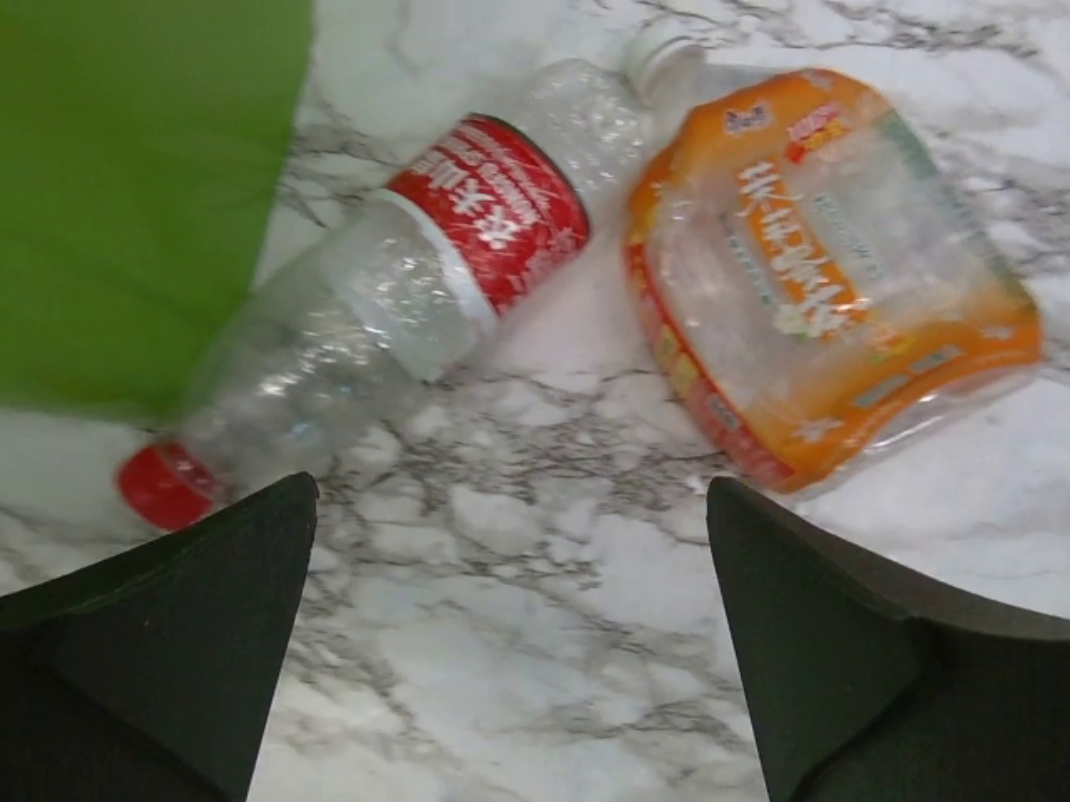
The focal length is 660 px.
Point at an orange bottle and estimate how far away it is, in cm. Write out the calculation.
Location: (820, 276)
Edge pixels: (723, 97), (902, 437)
Apparent span = √((902 − 723)² + (437 − 97)²) = 384 px
Actual span ≈ 13.4 cm
Distance from the camera = focal length × actual span ÷ apparent span = 660 × 13.4 ÷ 384 = 23.0 cm
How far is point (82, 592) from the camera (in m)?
0.08
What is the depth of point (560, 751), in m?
0.25
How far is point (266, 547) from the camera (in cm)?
12.2
